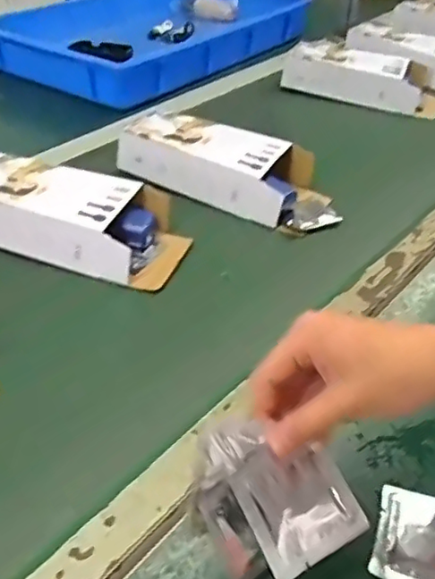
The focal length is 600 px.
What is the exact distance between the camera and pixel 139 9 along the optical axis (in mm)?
1254

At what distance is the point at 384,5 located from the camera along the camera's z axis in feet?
4.637

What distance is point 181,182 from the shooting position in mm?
707

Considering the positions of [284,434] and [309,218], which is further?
[309,218]

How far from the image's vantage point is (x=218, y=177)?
2.240ft

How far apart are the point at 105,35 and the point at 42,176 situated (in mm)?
683

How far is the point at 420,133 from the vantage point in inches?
35.70

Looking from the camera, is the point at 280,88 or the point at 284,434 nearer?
the point at 284,434

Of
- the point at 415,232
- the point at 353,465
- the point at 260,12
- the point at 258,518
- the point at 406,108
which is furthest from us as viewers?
the point at 260,12

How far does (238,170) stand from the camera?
672 mm

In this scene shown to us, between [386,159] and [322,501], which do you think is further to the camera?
[386,159]

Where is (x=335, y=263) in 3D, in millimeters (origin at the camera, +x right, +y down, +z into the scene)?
(133, -30, 671)

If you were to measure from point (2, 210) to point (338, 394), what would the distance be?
402 millimetres

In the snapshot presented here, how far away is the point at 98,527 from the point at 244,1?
1091 mm

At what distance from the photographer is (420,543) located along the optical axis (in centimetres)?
39.4

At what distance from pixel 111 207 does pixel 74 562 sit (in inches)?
13.33

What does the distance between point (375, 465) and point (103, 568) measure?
0.208 m

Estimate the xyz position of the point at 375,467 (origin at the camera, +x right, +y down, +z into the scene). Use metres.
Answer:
(0.118, 0.133, 0.444)

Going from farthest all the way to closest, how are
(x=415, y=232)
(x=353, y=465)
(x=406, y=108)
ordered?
(x=406, y=108) > (x=415, y=232) > (x=353, y=465)

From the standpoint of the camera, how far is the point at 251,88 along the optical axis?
984 millimetres

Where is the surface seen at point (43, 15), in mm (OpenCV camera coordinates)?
(-356, -561, 1212)

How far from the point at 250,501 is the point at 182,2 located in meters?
1.167

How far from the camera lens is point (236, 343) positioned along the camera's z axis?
70.7 cm
